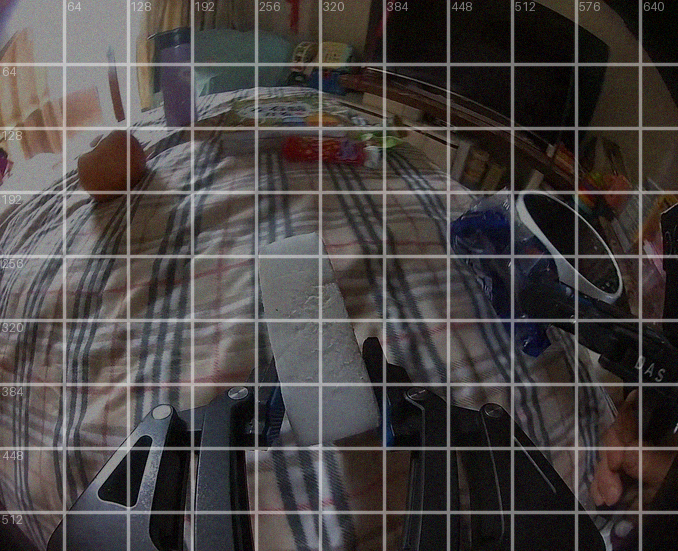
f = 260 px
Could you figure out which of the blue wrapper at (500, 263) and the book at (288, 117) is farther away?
book
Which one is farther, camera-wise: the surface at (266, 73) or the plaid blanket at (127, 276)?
surface at (266, 73)
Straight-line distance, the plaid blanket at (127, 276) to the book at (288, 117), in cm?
28.6
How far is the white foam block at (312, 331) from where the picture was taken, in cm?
8.4
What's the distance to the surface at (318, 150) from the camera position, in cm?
26.1
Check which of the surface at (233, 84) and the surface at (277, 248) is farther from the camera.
surface at (233, 84)
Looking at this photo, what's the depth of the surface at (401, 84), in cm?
104.6
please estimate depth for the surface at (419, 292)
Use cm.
17.3
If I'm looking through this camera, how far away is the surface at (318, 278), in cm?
9.3
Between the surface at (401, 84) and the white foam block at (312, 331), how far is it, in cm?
146.8
